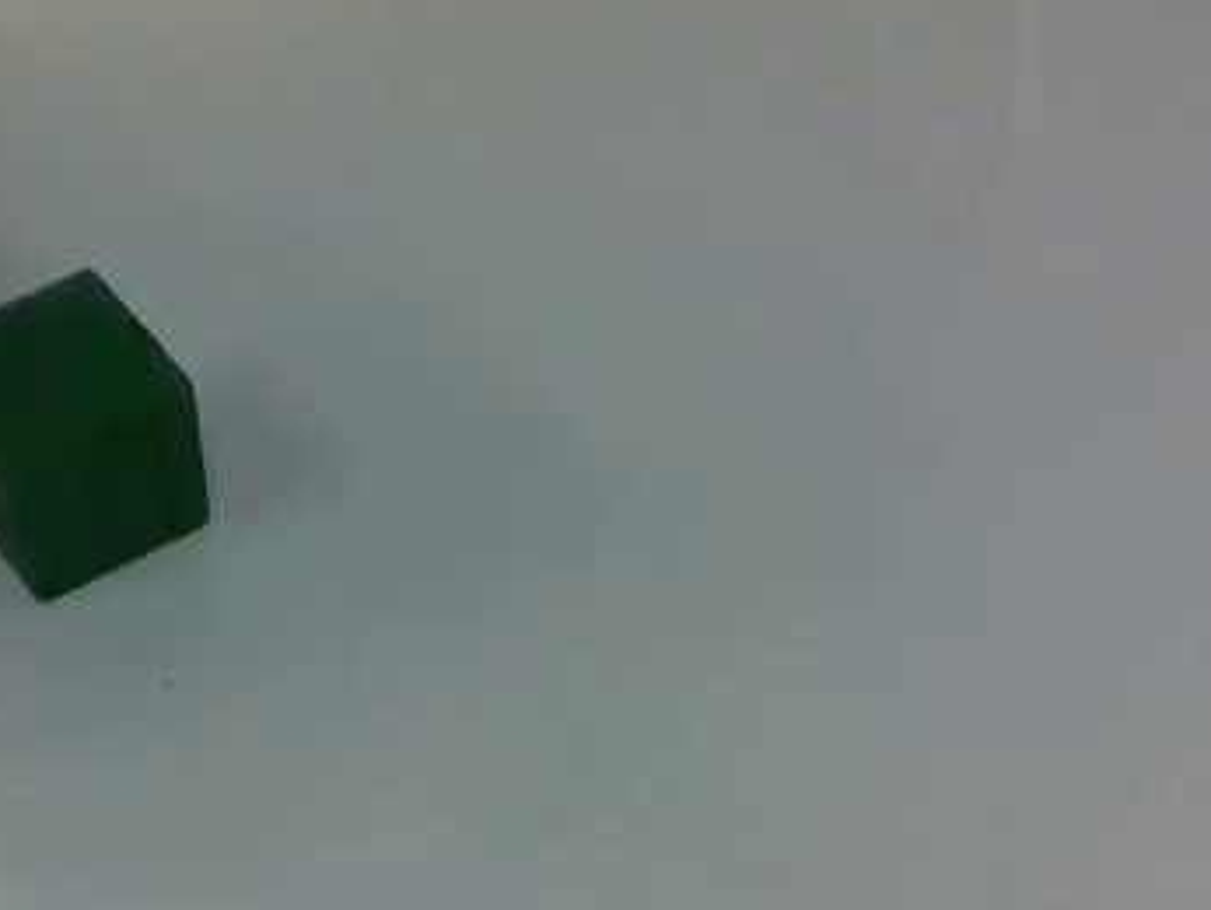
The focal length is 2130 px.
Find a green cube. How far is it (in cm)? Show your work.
Position in the image: (64, 432)
Edges: (5, 303), (135, 562)
Apparent span = sqrt((135 - 5)**2 + (562 - 303)**2) = 290 px
Real span ~ 6.8 cm
Distance = focal length * real span / apparent span = 2130 * 6.8 / 290 = 49.9 cm
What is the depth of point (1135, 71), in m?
0.63
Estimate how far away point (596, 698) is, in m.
0.50
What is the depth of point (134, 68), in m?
0.64
